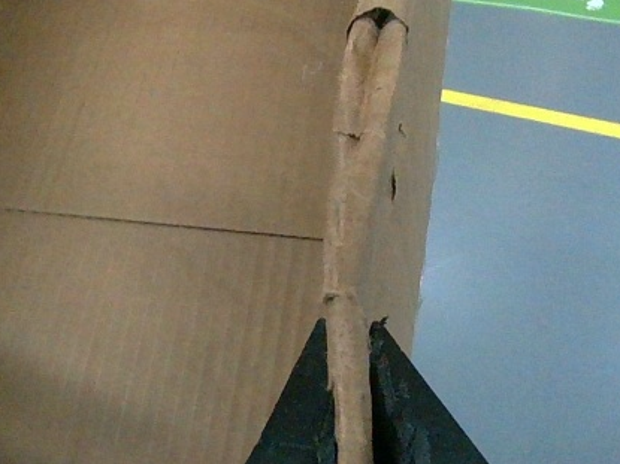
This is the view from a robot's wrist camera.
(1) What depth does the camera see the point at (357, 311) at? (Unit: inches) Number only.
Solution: 3.0
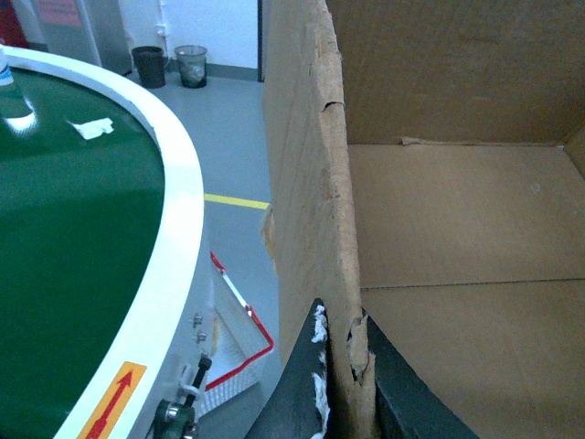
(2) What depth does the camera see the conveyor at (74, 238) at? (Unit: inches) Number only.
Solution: 23.3
